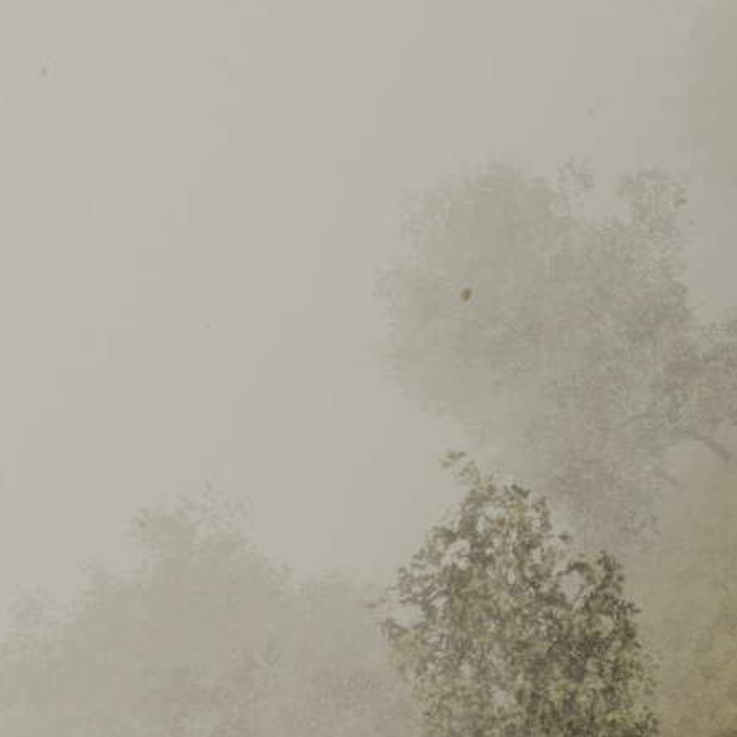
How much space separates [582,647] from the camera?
7705 millimetres

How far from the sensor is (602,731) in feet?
22.0

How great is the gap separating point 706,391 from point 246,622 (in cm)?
1864

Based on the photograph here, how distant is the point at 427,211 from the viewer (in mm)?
27065

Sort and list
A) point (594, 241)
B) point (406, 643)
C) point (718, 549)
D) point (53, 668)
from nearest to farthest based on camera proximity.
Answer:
point (406, 643), point (718, 549), point (53, 668), point (594, 241)

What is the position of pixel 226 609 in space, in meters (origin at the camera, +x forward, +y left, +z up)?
(19.42, 4.79, -8.45)

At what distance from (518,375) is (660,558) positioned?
30.0 feet

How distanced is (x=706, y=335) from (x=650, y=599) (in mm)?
9802

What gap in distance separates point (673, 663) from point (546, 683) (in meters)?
5.38

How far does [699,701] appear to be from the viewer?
29.8ft

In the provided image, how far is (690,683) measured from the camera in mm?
10007

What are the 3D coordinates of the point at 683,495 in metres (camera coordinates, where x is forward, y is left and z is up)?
(25.44, -16.27, -6.50)

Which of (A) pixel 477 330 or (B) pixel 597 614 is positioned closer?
(B) pixel 597 614

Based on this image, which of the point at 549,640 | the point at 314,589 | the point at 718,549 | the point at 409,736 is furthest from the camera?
the point at 314,589

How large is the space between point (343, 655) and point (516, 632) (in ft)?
60.0

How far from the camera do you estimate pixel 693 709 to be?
8.89m

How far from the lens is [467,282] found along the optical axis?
22324 mm

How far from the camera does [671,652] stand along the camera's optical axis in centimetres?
1171

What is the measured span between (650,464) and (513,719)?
1329 centimetres

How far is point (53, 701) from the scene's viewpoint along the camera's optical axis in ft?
51.3

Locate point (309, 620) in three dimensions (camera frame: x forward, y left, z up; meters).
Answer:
(24.77, 2.47, -11.50)

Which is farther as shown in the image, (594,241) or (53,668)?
(594,241)

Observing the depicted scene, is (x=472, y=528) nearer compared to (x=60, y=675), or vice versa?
(x=472, y=528)
